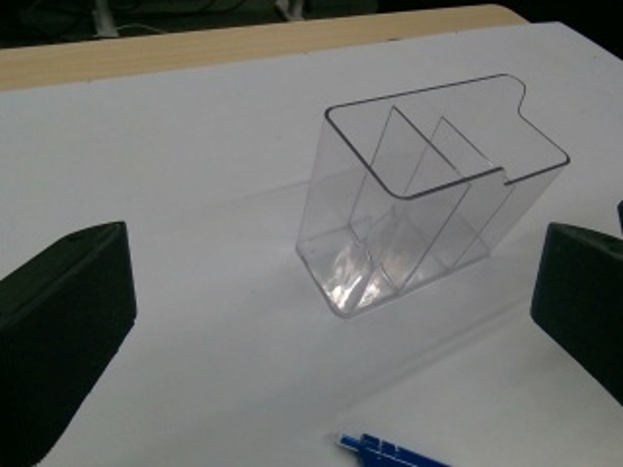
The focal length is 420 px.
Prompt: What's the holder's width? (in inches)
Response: 5.8

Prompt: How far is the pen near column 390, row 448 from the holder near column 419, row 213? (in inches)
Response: 4.4

